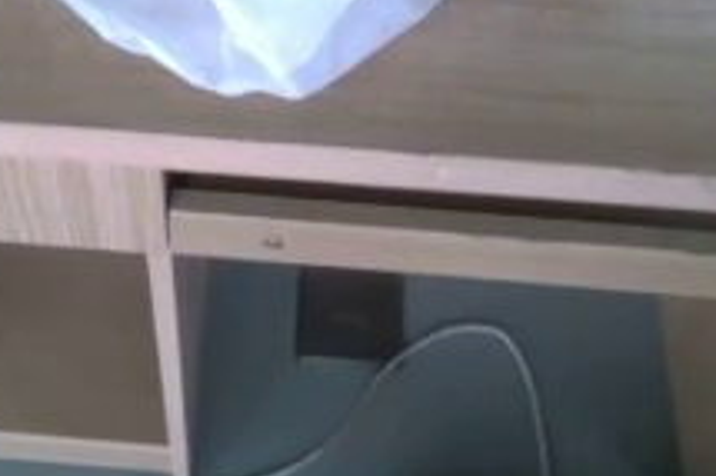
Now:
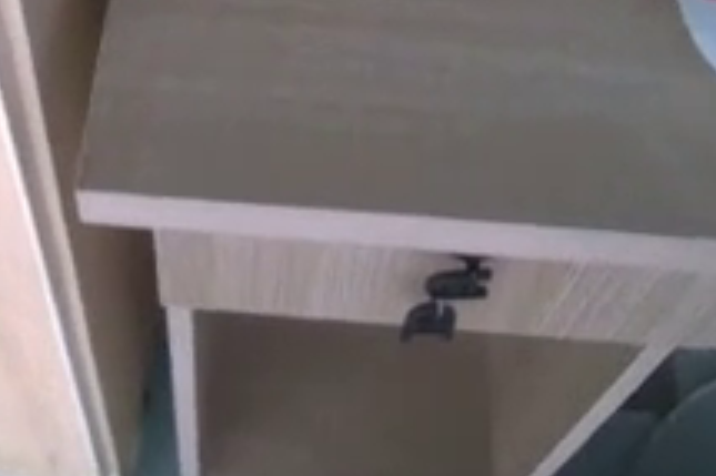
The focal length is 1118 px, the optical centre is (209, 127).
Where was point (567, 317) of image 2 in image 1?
[12, 218]
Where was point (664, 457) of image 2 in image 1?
[380, 404]
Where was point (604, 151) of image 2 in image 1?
out of view
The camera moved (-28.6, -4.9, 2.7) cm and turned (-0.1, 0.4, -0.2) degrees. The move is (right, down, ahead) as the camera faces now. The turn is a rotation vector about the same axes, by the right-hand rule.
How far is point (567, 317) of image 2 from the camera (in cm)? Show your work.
In image 1: (12, 218)
Lens distortion: small
Corrected for the turn = (12, 218) rotated by (0.1, -0.4, 0.2) degrees = (4, 215)
Parallax in x = 4 − 567 = -563 px
Pixels from centre = 4 − 209 = -205 px
Depth = (focal length × move right − pixels from centre × move ahead) / parallax = (1118 × (-28.6) − (-205) × 2.7) / (-563) = (-31974.8 − (-553.5)) / (-563) = -31421.3 / (-563) = 55.8 cm
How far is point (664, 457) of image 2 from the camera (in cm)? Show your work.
In image 1: (380, 404)
Lens distortion: small
Corrected for the turn = (380, 404) rotated by (0.1, -0.4, 0.2) degrees = (371, 402)
Parallax in x = 371 − 664 = -293 px
Pixels from centre = 371 − 209 = 162 px
Depth = (focal length × move right − pixels from centre × move ahead) / parallax = (1118 × (-28.6) − 162 × 2.7) / (-293) = (-31974.8 − 437.4) / (-293) = -32412.2 / (-293) = 110.6 cm
